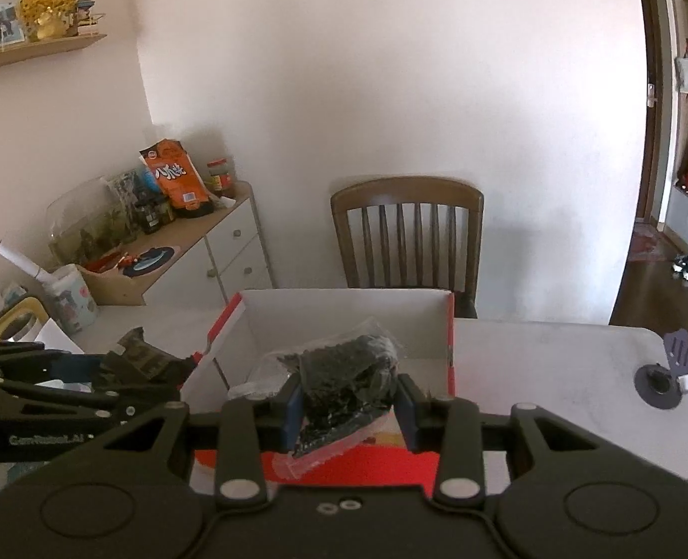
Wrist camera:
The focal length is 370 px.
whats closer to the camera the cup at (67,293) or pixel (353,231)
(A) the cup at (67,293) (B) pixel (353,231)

A

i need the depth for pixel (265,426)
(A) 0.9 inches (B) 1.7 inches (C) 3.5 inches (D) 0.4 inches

C

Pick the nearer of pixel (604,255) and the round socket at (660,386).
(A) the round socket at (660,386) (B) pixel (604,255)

A

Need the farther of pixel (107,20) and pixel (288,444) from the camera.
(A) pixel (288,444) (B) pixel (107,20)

B

